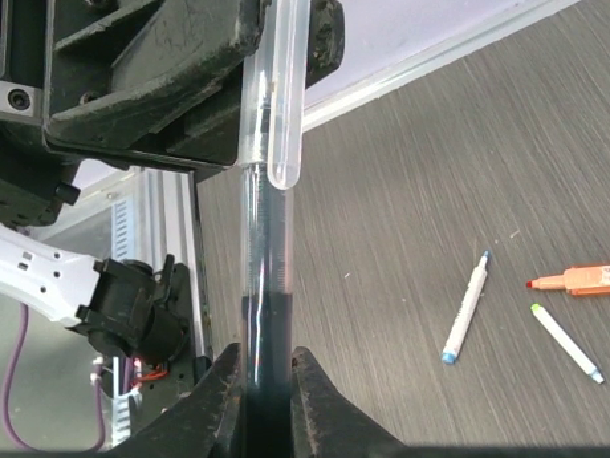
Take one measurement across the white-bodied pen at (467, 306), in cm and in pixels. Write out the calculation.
Actual size ≈ 11.4 cm
Edges: (446, 363), (489, 252)
Apparent size = √((489 − 446)² + (363 − 252)²) = 119 px
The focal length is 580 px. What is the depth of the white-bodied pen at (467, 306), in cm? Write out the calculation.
Distance = focal length × actual size ÷ apparent size = 580 × 11.4 ÷ 119 = 55.6 cm
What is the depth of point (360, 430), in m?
0.090
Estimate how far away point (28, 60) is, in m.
0.163
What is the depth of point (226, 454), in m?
0.088
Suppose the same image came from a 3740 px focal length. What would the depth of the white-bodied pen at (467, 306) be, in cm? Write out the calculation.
Distance = focal length × actual size ÷ apparent size = 3740 × 11.4 ÷ 119 = 358.3 cm
